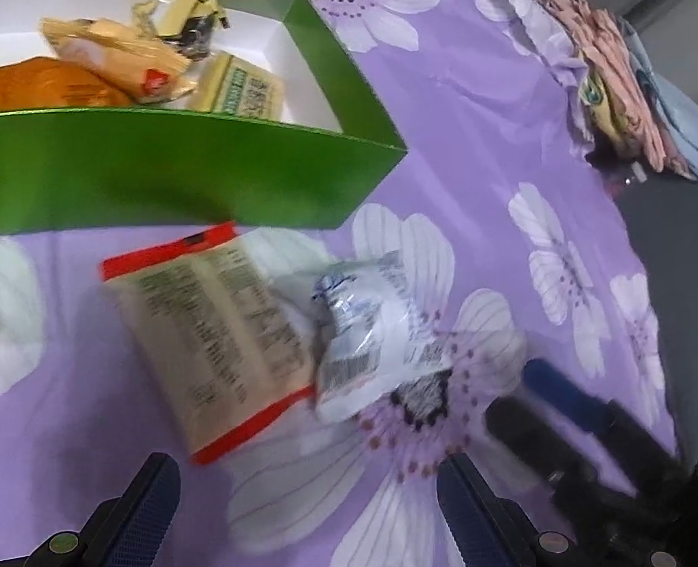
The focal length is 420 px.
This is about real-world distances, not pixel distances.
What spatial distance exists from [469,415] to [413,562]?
9.4 cm

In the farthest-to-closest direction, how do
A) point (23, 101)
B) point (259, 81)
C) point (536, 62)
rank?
point (536, 62) → point (259, 81) → point (23, 101)

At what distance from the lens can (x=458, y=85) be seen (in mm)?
498

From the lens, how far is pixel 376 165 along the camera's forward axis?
0.201 meters

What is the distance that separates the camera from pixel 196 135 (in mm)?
143

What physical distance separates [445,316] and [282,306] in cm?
11.8

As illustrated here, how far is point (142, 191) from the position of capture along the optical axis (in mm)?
158

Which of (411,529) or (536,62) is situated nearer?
(411,529)

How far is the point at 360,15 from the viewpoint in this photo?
1.477ft

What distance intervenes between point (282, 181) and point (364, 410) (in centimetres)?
11.4

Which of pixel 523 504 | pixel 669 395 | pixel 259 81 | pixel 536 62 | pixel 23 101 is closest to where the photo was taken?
pixel 23 101

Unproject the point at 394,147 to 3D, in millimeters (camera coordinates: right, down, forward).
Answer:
(23, -65, 193)

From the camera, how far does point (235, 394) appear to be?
0.153 m

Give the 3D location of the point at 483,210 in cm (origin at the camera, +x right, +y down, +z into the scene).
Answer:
(12.2, -6.9, 36.6)

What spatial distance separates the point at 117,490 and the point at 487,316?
0.835ft

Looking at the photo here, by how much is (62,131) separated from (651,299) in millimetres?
800

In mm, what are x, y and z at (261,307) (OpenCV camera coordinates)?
(-38, 10, 178)

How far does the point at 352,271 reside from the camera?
7.21 inches

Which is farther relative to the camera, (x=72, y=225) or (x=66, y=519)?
(x=72, y=225)

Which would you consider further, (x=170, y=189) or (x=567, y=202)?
(x=567, y=202)

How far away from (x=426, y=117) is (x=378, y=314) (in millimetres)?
300

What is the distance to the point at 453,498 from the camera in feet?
0.309

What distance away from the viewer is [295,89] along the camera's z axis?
27.8 cm
